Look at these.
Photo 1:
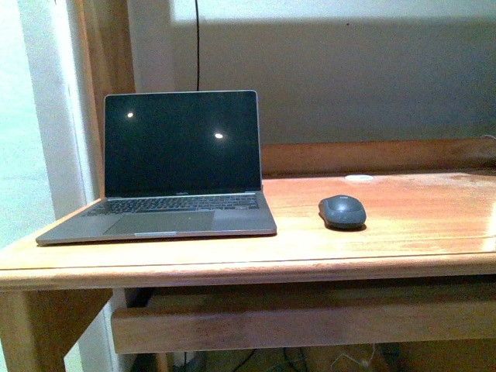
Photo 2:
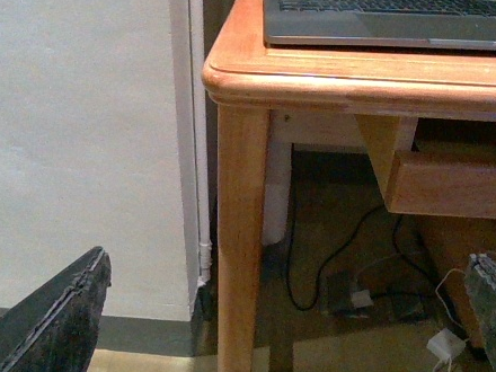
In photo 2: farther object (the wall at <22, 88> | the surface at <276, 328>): surface at <276, 328>
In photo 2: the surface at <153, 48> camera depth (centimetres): 62.0
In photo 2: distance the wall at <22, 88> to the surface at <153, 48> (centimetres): 20.7
